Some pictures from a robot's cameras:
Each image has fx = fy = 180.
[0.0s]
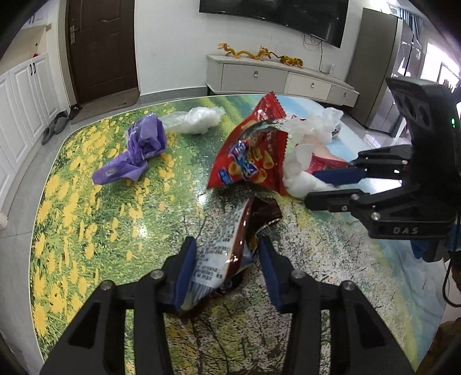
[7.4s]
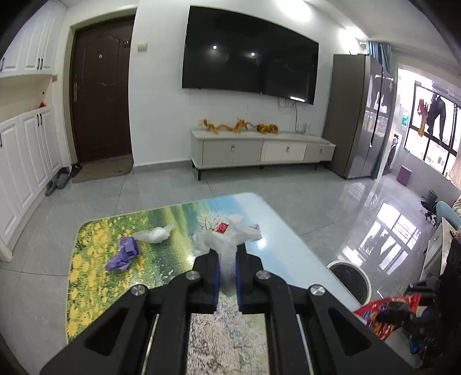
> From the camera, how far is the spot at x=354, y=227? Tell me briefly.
Roughly 1183 millimetres.
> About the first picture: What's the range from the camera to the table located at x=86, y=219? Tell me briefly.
Roughly 133 millimetres from the viewpoint.
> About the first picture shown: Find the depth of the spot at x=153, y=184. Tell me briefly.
Its depth is about 167 millimetres.
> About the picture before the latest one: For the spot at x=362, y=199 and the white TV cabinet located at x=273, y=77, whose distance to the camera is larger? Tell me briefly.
The white TV cabinet located at x=273, y=77, it's more distant.
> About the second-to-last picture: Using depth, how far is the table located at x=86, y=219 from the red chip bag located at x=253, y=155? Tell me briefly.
Best guess: 168 millimetres.
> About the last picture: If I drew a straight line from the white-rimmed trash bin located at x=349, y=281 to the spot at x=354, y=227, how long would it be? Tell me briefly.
It comes to 814 millimetres.
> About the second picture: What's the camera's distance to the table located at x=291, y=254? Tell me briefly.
Around 383 millimetres.
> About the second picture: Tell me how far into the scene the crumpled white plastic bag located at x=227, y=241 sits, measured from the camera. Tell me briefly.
The depth is 110 millimetres.
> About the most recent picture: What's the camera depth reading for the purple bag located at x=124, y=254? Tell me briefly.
I'd estimate 311 millimetres.
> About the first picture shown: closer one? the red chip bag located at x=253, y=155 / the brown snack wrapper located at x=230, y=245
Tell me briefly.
It's the brown snack wrapper.
